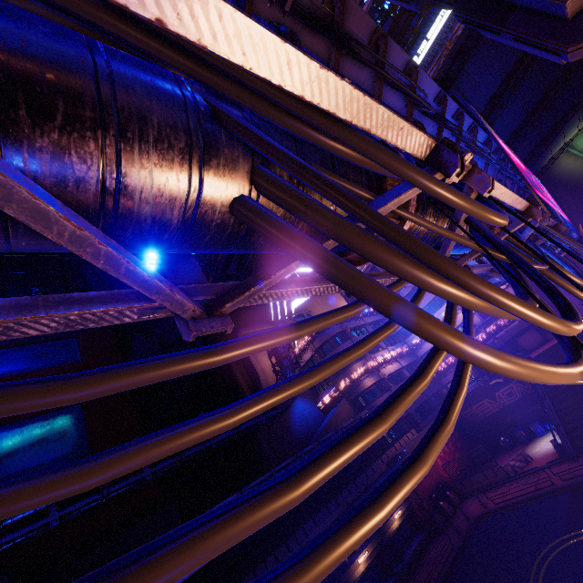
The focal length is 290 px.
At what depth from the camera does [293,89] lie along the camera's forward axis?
1.67 meters

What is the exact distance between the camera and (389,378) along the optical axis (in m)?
37.4

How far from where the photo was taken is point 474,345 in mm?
2201

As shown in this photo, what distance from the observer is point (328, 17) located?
5617 mm

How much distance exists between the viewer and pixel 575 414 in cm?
2258

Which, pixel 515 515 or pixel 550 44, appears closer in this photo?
pixel 550 44

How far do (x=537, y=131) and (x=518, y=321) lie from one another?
25650mm

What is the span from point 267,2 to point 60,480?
683 centimetres

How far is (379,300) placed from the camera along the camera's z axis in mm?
2145

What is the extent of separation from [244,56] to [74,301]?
189 cm

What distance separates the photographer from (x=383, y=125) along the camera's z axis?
88.4 inches

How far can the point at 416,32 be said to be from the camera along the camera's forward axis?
40.5 metres

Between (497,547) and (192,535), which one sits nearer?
(192,535)

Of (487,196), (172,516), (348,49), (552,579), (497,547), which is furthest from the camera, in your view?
(172,516)

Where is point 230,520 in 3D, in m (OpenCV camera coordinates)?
(-0.21, 0.81, 1.03)

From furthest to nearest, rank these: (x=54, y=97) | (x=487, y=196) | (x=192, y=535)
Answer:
1. (x=487, y=196)
2. (x=54, y=97)
3. (x=192, y=535)

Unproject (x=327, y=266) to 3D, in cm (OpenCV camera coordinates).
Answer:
(27, -19, 215)

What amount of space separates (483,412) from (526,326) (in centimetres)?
1093

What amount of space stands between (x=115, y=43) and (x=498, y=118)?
15.4m

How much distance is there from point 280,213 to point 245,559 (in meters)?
24.2

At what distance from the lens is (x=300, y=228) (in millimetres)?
2844

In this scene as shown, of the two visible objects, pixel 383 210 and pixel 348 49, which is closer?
pixel 383 210

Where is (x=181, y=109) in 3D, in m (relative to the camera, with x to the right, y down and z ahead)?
(-0.70, -1.16, 1.86)
